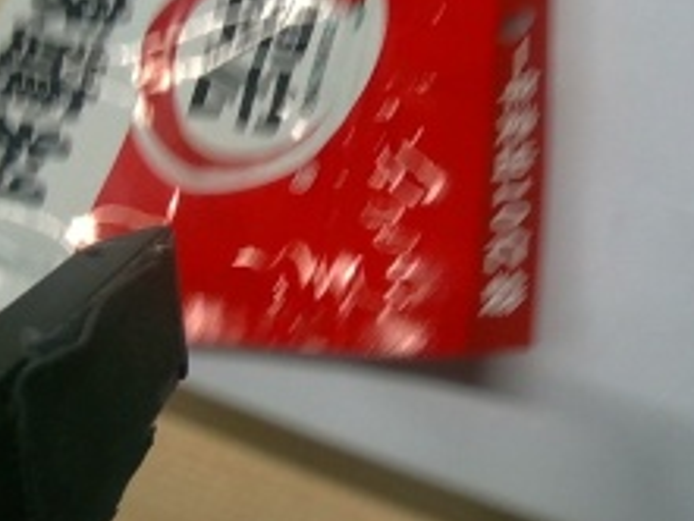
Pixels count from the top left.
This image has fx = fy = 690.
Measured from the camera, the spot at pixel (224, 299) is 155 millimeters away.
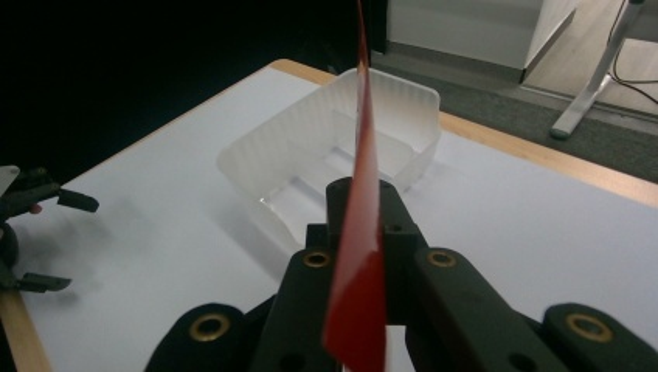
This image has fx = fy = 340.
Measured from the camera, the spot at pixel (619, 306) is 288 millimeters away.
